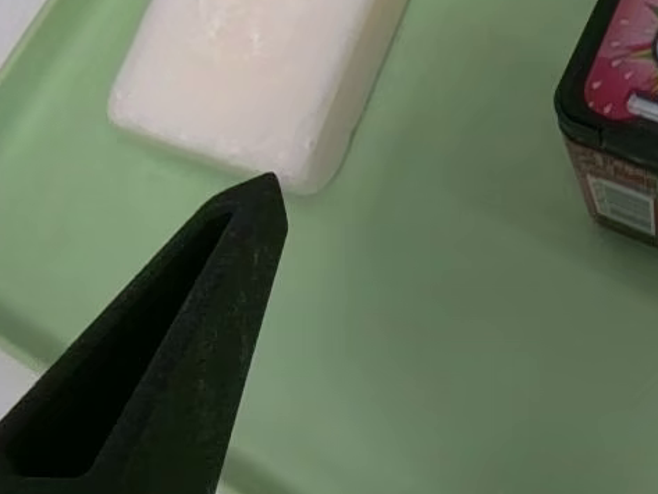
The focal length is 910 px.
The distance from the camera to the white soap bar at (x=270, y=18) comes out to 242 millimetres.
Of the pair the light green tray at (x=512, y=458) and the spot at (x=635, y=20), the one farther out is the light green tray at (x=512, y=458).
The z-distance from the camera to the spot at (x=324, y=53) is 235 millimetres.
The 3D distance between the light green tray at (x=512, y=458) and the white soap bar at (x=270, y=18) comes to 128 millimetres.
